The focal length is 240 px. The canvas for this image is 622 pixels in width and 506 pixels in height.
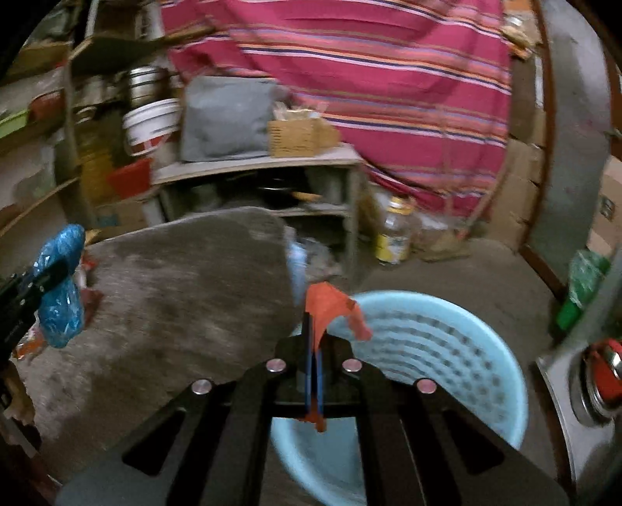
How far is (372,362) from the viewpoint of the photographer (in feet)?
1.060

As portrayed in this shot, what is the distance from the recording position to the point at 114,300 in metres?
0.294

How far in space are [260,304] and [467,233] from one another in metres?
1.411

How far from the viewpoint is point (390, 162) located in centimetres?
108.8

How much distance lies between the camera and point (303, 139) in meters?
0.724

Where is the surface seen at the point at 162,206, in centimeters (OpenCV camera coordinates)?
(-61.0, -20.2, 82.3)

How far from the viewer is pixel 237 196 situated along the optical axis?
99.5 centimetres

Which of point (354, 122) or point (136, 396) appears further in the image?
point (354, 122)

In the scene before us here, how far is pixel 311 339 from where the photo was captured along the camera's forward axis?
100 millimetres

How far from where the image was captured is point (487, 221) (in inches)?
48.38

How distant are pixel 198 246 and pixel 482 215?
1518mm

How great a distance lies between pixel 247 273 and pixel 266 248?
7.6 cm

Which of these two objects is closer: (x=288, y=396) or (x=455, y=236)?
(x=288, y=396)

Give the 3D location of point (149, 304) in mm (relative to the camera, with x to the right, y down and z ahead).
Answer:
(-239, 71, 288)

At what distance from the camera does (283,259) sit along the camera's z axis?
0.414m

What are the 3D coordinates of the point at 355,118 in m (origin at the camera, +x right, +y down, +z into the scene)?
(0.198, -0.637, 0.966)

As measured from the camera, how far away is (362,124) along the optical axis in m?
0.985

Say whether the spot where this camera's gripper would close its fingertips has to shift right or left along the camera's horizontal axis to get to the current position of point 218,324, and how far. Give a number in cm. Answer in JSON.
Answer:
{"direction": "left", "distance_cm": 11.1}

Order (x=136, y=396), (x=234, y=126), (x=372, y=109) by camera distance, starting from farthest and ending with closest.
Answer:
(x=372, y=109), (x=234, y=126), (x=136, y=396)

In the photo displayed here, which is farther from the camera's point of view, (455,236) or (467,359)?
(455,236)

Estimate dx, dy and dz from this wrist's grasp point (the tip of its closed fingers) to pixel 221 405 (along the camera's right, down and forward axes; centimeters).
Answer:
(-3.1, 1.3, -6.5)

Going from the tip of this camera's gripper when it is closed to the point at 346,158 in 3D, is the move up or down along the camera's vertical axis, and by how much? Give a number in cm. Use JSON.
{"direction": "up", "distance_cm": 35.3}

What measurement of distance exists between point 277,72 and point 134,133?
71.5 centimetres

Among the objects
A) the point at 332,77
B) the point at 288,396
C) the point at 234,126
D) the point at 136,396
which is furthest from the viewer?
the point at 332,77

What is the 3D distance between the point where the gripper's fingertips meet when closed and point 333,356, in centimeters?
4.1

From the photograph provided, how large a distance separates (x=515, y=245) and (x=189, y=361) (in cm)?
174.1

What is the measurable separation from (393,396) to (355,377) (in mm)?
15
